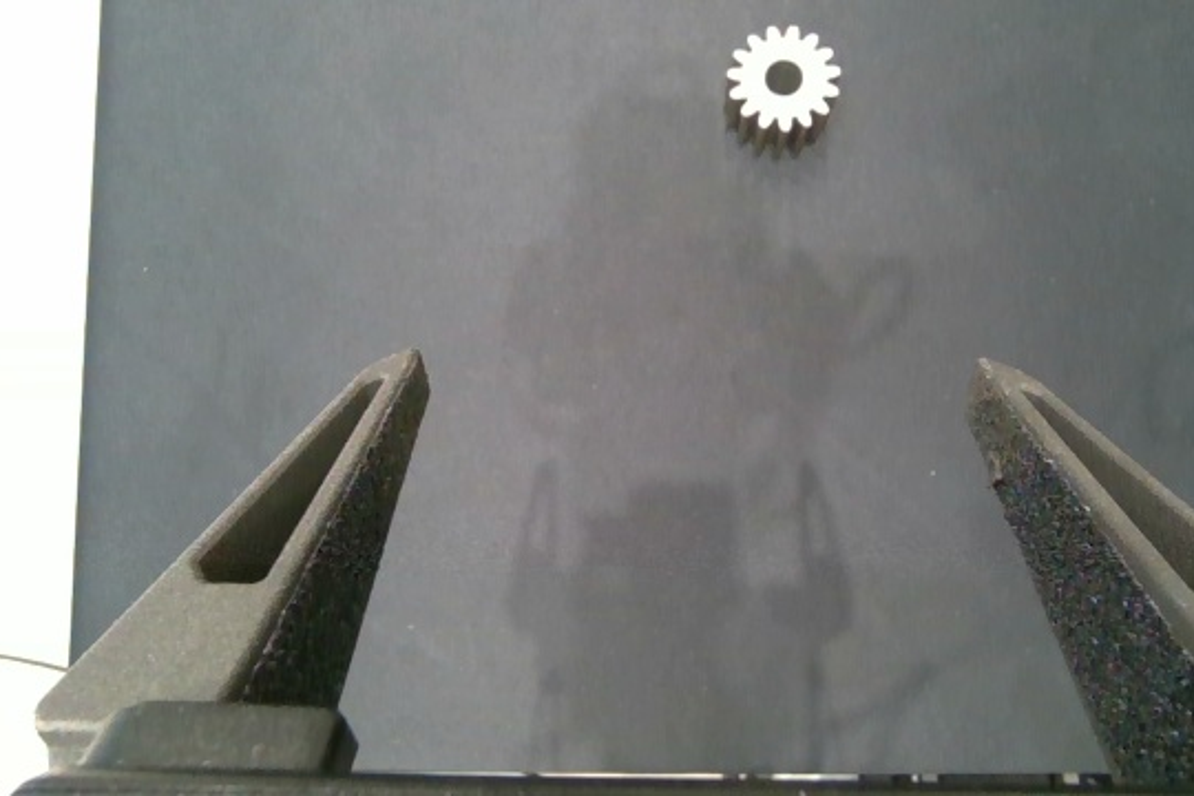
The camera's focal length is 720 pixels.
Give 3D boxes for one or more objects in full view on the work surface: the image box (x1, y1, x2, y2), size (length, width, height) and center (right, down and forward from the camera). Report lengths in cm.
1. white plastic gear: [725, 24, 840, 157], [4.4, 4.1, 2.5], [7.2, -12.0, 28.2] cm

